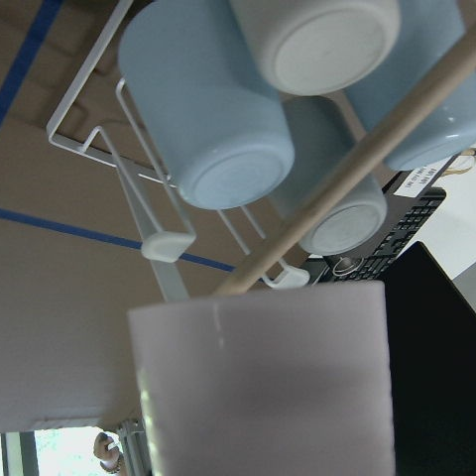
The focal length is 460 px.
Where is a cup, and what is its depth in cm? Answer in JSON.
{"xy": [267, 381], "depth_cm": 9.6}
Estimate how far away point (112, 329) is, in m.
0.554
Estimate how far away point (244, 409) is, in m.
0.097
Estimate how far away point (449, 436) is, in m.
0.533
